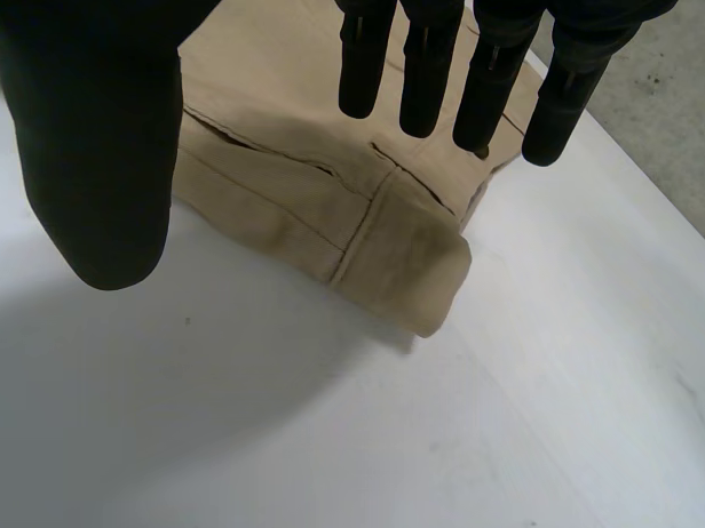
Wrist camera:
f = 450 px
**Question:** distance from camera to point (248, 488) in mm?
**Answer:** 115 mm.

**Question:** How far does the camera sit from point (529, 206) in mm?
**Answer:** 306 mm.

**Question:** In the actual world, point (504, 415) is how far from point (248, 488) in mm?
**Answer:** 110 mm.

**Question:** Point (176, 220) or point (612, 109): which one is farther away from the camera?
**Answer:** Point (612, 109).

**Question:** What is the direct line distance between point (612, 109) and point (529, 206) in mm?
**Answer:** 403 mm.

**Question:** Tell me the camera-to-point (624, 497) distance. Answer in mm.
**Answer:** 194 mm.

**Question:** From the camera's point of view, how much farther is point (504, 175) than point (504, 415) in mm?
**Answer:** 130 mm.

